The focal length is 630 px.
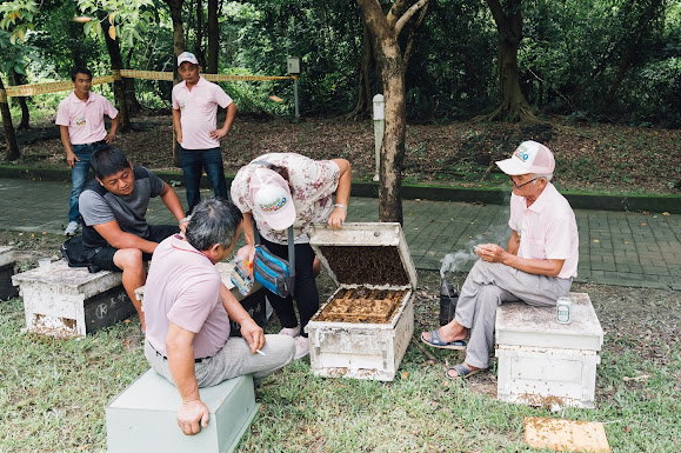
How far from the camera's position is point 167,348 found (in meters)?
3.04

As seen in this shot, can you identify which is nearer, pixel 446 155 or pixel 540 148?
pixel 540 148

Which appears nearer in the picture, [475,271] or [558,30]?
[475,271]

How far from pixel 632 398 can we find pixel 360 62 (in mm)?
12826

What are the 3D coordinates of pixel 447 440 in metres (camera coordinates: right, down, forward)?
(0.59, 1.17, 3.42)

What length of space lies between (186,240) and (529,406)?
87.0 inches

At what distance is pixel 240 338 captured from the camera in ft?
11.8

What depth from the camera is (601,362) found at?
13.8 feet

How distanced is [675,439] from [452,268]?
3.09 m

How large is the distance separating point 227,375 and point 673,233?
20.4ft

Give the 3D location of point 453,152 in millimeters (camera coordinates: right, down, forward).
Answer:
(2089, -1370, 11608)

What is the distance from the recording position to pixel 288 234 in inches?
166

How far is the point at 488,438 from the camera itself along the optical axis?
3.42 meters

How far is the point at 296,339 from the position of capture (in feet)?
15.2

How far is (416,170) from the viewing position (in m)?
10.9

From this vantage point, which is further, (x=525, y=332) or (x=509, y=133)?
(x=509, y=133)

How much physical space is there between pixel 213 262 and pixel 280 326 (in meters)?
1.90

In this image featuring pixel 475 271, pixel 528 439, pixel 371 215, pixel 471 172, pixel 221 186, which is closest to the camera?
pixel 528 439

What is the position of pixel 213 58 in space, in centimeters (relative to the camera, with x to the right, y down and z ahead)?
(-312, -413, 1548)

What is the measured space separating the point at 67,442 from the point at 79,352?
1.18m

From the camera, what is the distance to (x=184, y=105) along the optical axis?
24.0ft

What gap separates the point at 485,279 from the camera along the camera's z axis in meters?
4.02

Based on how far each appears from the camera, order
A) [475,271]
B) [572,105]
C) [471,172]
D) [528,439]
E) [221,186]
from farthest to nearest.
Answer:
[572,105] → [471,172] → [221,186] → [475,271] → [528,439]
